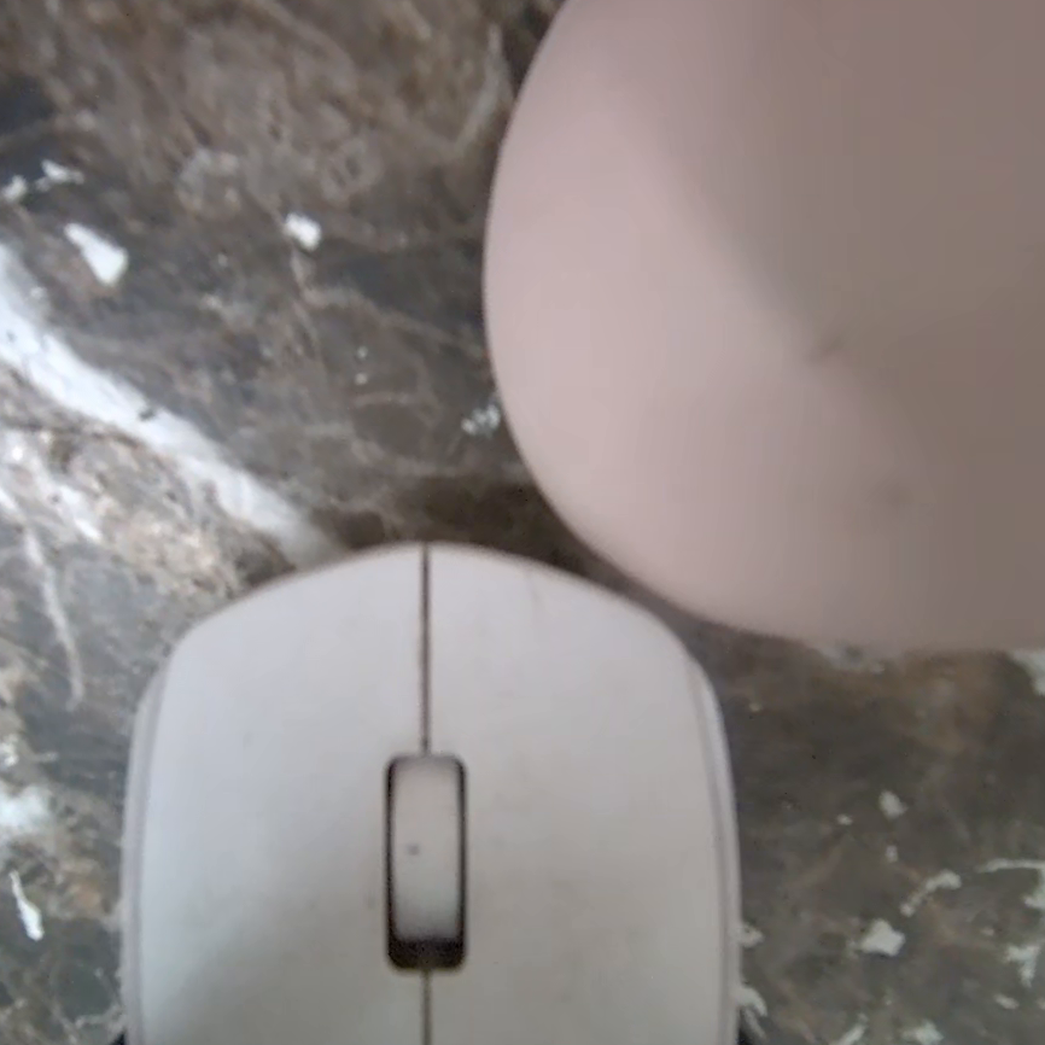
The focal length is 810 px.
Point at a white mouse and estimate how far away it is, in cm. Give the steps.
Position in the image: (431, 868)
Edges: (124, 939), (735, 939)
Span in the image = 735 - 124 = 611 px
Actual span ~ 5.4 cm
Depth = focal length * actual span / span in the image = 810 * 5.4 / 611 = 7.2 cm
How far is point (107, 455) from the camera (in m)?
0.081
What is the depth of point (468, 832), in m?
0.068
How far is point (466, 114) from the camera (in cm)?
7.0
